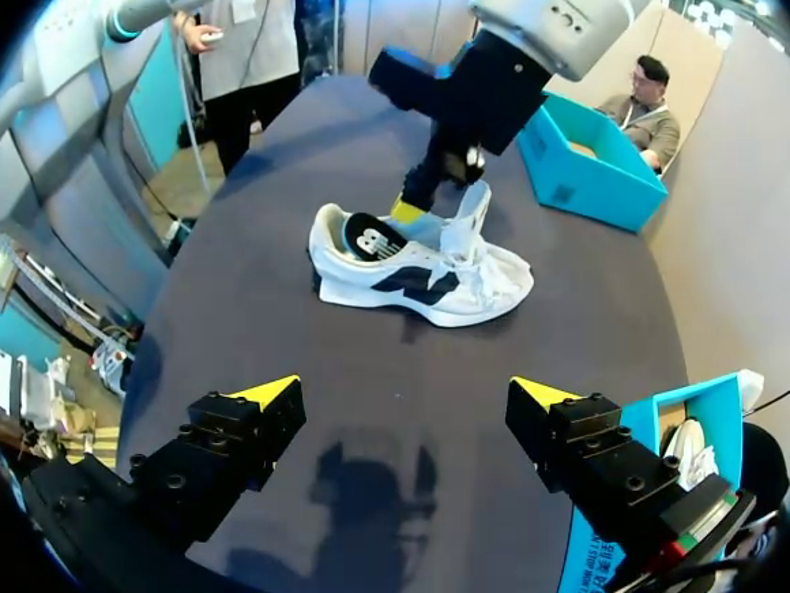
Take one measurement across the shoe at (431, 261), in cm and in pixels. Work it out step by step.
True size ≈ 25.0 cm
Opposite edges: (317, 274), (511, 252)
Size in the image = √((511 - 317)² + (274 - 252)²) = 195 px
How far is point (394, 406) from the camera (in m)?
0.305
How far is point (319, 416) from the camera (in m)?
0.289
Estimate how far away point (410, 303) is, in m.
0.353
